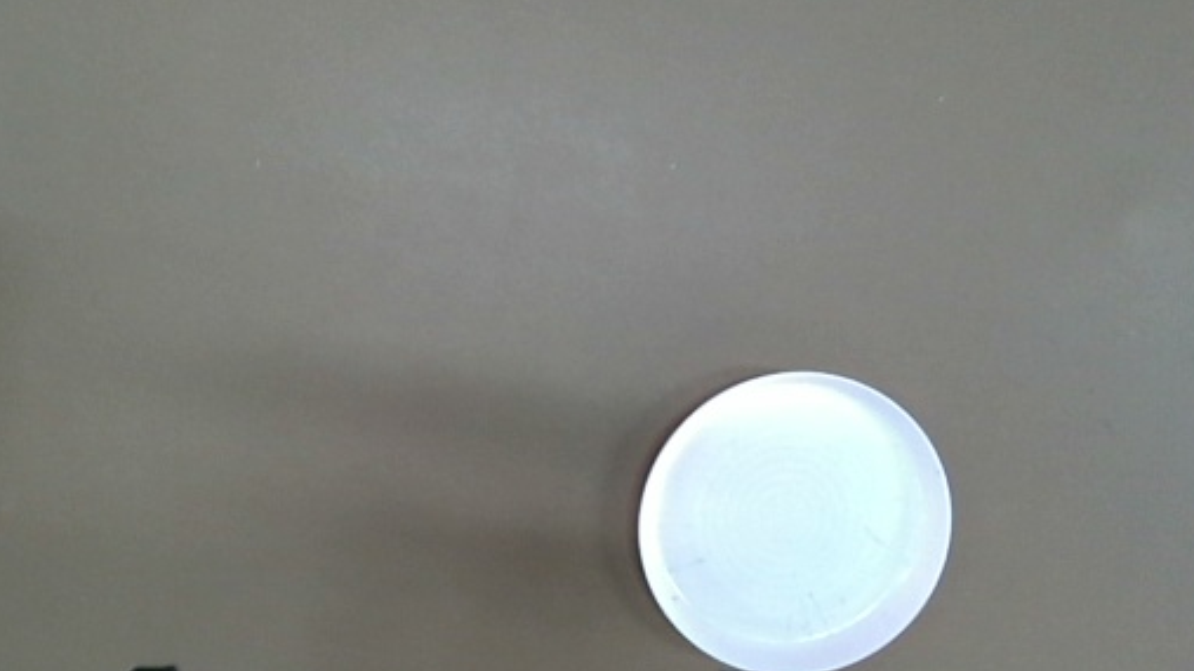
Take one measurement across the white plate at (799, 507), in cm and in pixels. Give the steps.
Real size ≈ 18.6 cm
Opposite edges: (639, 523), (950, 523)
Size in the image = 950 - 639 = 311 px
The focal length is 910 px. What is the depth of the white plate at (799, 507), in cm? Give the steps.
Depth = focal length · real size / size in the image = 910 · 18.6 / 311 = 54.4 cm
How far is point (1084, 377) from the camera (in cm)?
54.7
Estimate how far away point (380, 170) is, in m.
0.53
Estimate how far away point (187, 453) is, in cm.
54.8
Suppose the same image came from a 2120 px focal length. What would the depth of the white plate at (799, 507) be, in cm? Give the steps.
Depth = focal length · real size / size in the image = 2120 · 18.6 / 311 = 126.8 cm
